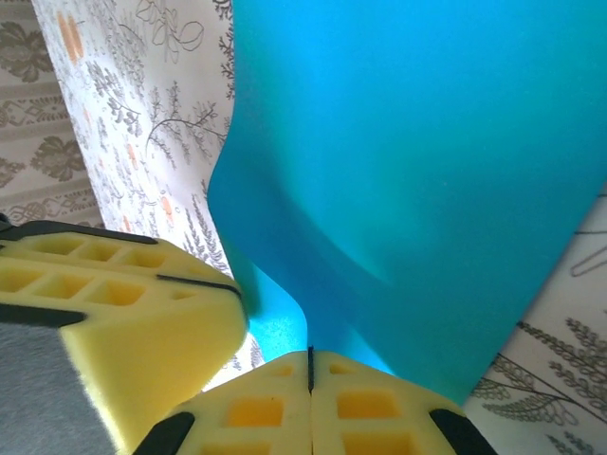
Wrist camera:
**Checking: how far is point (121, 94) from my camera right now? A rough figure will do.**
22 centimetres.

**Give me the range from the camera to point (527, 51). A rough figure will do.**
5 centimetres.

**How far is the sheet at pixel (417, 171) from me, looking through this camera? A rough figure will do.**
7 centimetres.

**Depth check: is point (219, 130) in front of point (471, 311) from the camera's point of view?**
No.

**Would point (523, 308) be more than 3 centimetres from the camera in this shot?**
Yes.

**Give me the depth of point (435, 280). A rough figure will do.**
7 centimetres.

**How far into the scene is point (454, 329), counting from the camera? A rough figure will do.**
7 centimetres.

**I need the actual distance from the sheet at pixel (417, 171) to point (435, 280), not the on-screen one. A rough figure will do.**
2 centimetres.

